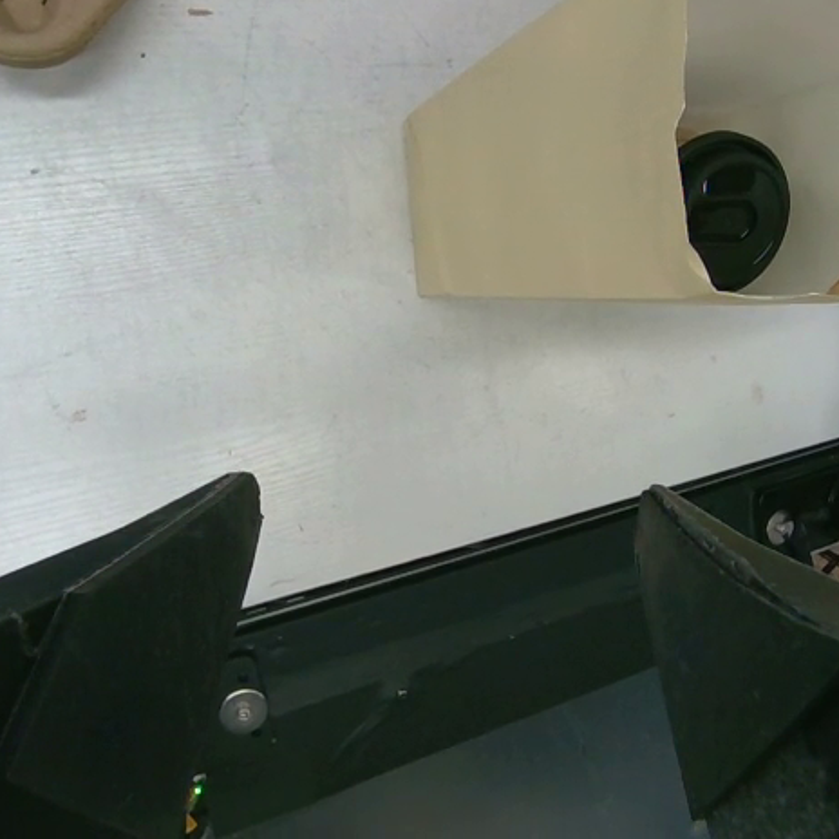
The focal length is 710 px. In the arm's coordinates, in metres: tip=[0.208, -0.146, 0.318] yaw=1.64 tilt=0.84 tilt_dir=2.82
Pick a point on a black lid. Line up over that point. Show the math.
Black lid: pixel (735, 183)
Where the gripper would land: (264, 381)
Gap right in the picture ≈ 0.229 m
Gap up in the picture ≈ 0.112 m
Picture right, in the arm's axes = (cos(yaw), sin(yaw)) = (cos(1.64), sin(1.64)) = (-0.069, 0.998)
Picture up, in the arm's axes = (-sin(yaw), cos(yaw)) = (-0.998, -0.069)
Move = gap right × picture right + gap up × picture up = 0.229 × (-0.069, 0.998) + 0.112 × (-0.998, -0.069) = (-0.128, 0.221) m
Goal = tip + move = (0.208, -0.146) + (-0.128, 0.221) = (0.080, 0.075) m
Length of the move = √((-0.128)² + 0.221²) = 0.255 m
Lined up to begin with (within 0.02 m)? 0.255 ≥ 0.02, so no
